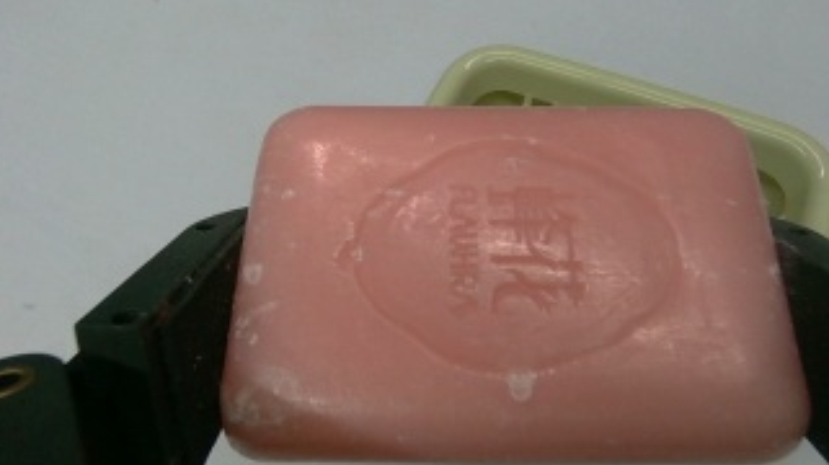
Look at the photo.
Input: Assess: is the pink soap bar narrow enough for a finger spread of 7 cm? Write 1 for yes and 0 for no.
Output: 1
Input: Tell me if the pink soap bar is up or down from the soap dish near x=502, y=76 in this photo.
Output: Down
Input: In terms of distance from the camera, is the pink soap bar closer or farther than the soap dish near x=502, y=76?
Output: Closer
